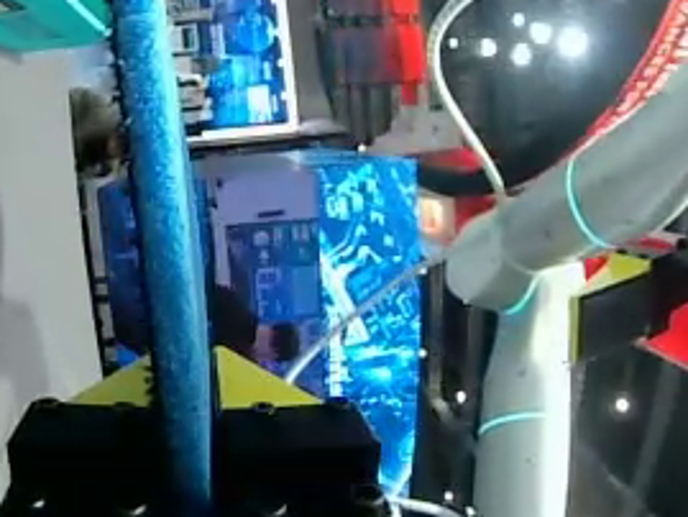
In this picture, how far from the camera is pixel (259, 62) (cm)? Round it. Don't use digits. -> Six hundred nineteen centimetres
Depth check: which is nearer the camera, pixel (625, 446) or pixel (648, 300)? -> Pixel (648, 300)
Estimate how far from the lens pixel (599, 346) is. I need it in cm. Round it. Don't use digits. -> Sixteen centimetres
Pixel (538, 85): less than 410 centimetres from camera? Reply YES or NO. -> NO
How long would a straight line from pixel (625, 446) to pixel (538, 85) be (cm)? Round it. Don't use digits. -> Three hundred eighty-one centimetres
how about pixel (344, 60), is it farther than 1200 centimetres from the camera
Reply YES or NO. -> NO
